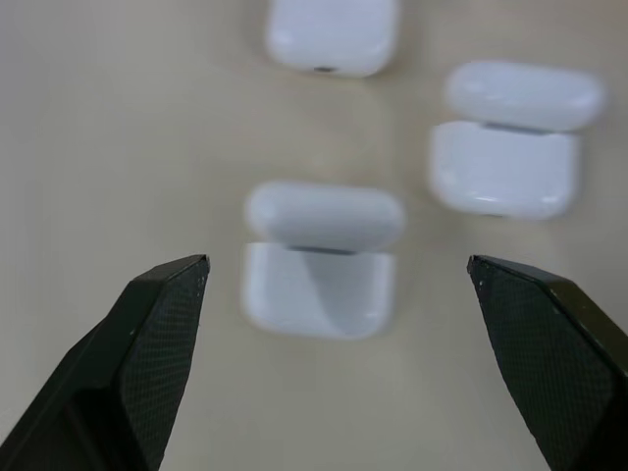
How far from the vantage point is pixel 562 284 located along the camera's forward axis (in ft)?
0.244

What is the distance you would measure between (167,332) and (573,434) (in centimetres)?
7.3

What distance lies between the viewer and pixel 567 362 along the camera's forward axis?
0.215 ft

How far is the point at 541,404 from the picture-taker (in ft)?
0.236

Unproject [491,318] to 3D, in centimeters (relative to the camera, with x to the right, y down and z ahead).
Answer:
(4.3, 2.0, 9.3)

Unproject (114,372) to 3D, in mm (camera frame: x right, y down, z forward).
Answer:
(-30, 20, 57)

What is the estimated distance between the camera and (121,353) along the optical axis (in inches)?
2.33

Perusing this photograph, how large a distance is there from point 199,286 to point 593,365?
0.263ft

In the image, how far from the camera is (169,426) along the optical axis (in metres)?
0.073

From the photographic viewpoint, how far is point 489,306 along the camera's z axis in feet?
0.307

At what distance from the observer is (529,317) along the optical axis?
7.6 cm

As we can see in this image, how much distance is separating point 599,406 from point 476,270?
0.148 ft

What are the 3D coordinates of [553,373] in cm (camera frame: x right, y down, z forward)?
(4.3, 2.5, 6.9)

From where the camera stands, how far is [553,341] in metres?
0.069

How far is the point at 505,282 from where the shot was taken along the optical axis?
8.6cm
